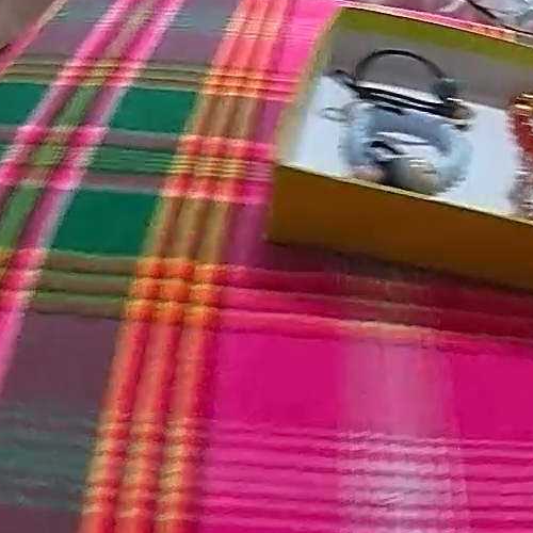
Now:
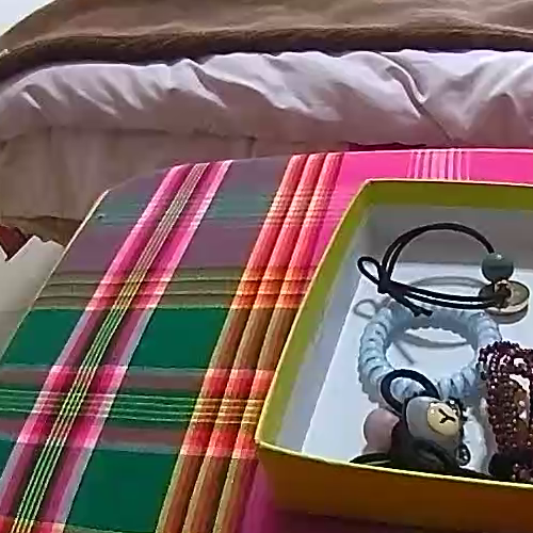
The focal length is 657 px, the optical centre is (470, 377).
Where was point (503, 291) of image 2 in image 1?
[452, 107]
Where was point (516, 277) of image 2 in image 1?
[460, 101]
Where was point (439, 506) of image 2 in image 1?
[423, 237]
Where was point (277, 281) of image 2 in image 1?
[244, 78]
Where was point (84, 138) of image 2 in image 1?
out of view
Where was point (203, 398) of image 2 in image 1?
[181, 155]
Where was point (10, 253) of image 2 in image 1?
out of view
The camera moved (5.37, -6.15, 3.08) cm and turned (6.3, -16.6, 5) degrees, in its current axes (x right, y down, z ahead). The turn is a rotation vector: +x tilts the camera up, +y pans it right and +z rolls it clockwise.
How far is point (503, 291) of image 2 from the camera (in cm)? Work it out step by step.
Match in image 1: (452, 107)
Lens distortion: too large to triangulate
Depth by eye ≈ 26.0 cm
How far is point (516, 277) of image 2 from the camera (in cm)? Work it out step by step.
Match in image 1: (460, 101)
Lens distortion: too large to triangulate
Depth by eye ≈ 27.8 cm
